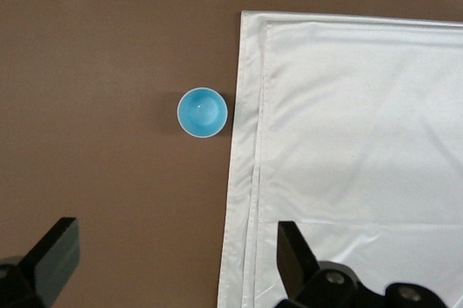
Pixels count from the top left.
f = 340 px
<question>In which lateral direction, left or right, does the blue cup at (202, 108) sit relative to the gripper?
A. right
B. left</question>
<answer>A.</answer>
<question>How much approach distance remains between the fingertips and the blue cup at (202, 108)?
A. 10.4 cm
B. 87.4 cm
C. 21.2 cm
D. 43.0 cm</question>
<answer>D.</answer>
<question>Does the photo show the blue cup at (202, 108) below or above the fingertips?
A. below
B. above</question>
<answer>B.</answer>
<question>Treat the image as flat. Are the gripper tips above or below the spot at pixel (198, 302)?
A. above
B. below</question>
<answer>A.</answer>
